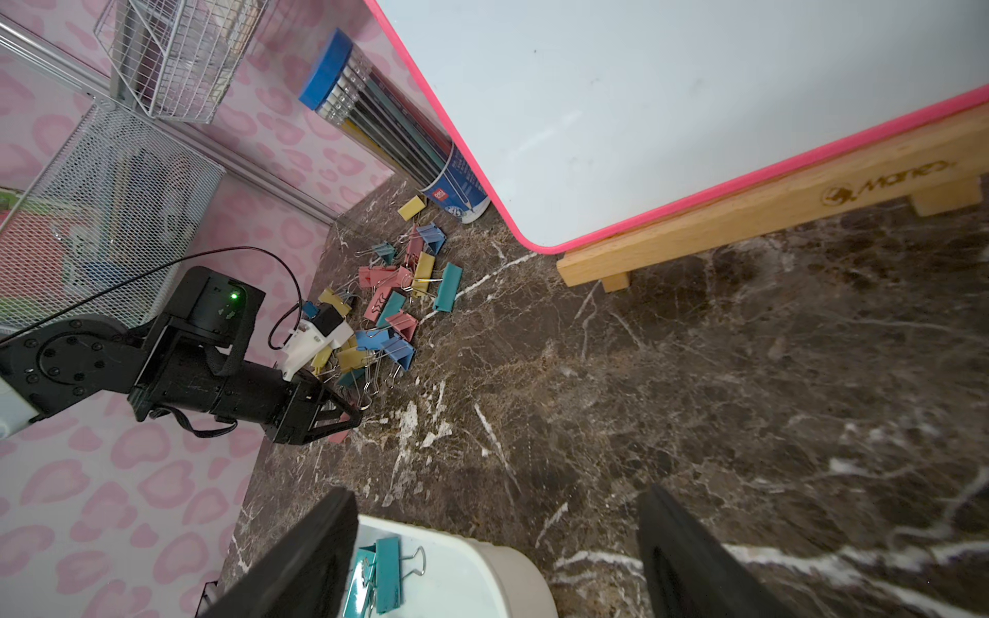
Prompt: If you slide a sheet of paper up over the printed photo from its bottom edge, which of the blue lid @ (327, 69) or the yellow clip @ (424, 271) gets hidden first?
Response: The yellow clip.

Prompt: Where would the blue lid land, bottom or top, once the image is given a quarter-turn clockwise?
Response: Top.

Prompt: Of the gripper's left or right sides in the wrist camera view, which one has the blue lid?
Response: Left.

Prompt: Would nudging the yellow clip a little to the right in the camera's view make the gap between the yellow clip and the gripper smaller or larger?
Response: Smaller.

